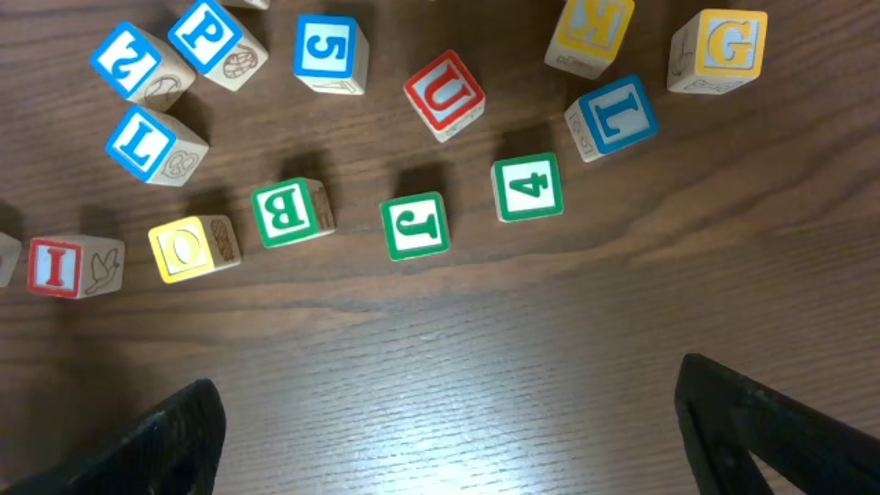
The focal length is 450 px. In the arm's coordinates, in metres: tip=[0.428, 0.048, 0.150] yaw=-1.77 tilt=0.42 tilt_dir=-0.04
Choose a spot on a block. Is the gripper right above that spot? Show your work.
Block: pixel (717, 52)
Going straight down, the gripper lands at: (455, 304)
Gap right in the picture: about 0.121 m
Gap up in the picture: about 0.124 m
Picture right, in the arm's axes = (cos(yaw), sin(yaw)) = (cos(-1.77), sin(-1.77)) = (-0.198, -0.980)
Picture up, in the arm's axes = (-sin(yaw), cos(yaw)) = (0.980, -0.198)
Move = gap right * picture right + gap up * picture up = 0.121 * (-0.198, -0.980) + 0.124 * (0.980, -0.198) = (0.098, -0.143) m
Target = tip + move = (0.428, 0.048) + (0.098, -0.143) = (0.526, -0.095) m
Distance to move = sqrt(0.098^2 + (-0.143)^2) = 0.173 m
Lined up (within 0.02 m)? 0.173 >= 0.02, so no
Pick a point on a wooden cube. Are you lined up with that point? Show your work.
Wooden cube: pixel (194, 242)
Going straight down, the gripper lands at: (455, 304)
Gap right in the picture: about -0.134 m
Gap up in the picture: about 0.034 m
Picture right, in the arm's axes = (cos(yaw), sin(yaw)) = (cos(-1.77), sin(-1.77)) = (-0.198, -0.980)
Picture up, in the arm's axes = (-sin(yaw), cos(yaw)) = (0.980, -0.198)
Move = gap right * picture right + gap up * picture up = -0.134 * (-0.198, -0.980) + 0.034 * (0.980, -0.198) = (0.060, 0.125) m
Target = tip + move = (0.428, 0.048) + (0.060, 0.125) = (0.488, 0.173) m
Distance to move = sqrt(0.060^2 + 0.125^2) = 0.139 m
Lined up (within 0.02 m)? 0.139 >= 0.02, so no
